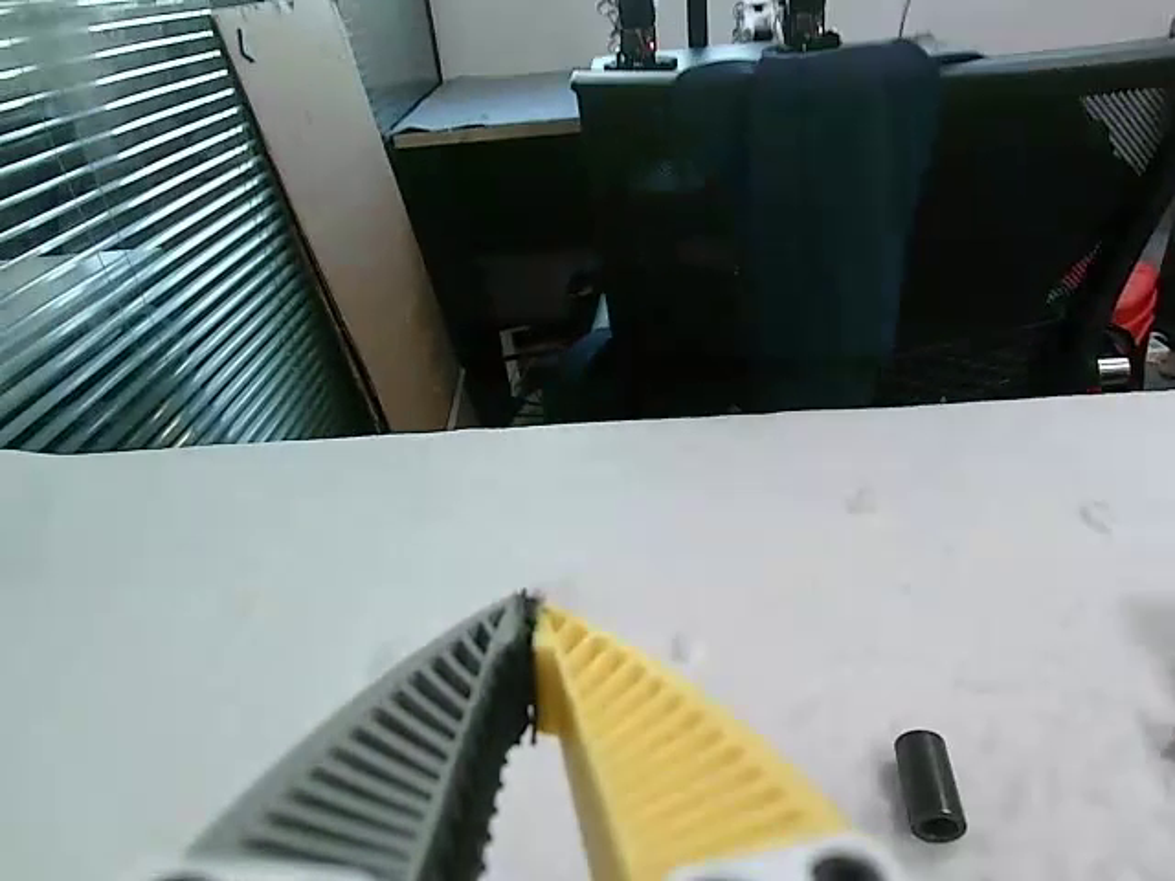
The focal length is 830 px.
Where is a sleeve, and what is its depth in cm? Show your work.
Position in the image: (931, 784)
Edge pixels: (899, 794), (954, 780)
Size in pixels = sqrt((954 - 899)^2 + (794 - 780)^2) = 57 px
Actual size ≈ 1.9 cm
Depth = focal length * actual size / size in pixels = 830 * 1.9 / 57 = 27.7 cm
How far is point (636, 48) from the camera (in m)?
1.111
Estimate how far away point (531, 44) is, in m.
1.829
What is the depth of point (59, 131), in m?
0.668
